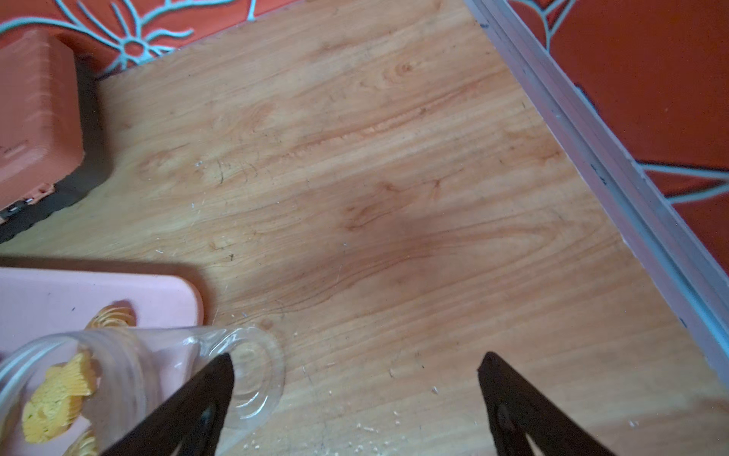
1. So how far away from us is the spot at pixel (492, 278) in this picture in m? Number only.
0.179
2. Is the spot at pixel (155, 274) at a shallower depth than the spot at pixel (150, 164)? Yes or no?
Yes
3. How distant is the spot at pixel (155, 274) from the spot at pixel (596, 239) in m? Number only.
0.347
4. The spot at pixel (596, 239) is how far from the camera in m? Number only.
0.178
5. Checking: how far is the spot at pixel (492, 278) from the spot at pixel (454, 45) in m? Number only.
0.219
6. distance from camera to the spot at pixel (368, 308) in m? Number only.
0.185
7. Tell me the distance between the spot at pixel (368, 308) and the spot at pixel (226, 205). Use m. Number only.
0.155
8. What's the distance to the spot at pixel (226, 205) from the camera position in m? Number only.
0.234
